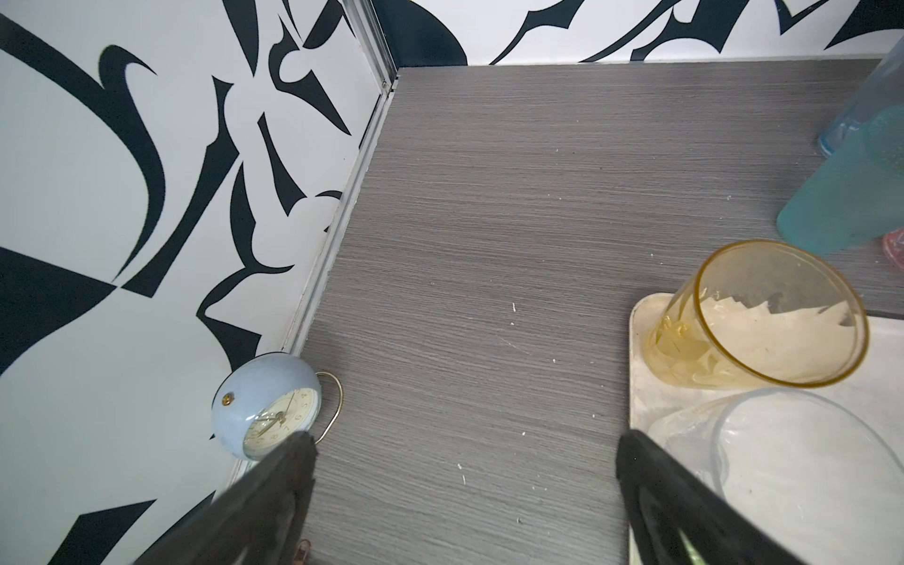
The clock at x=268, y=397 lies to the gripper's left.
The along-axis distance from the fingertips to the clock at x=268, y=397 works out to 134 millimeters.
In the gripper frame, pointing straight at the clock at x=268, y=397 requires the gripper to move down.
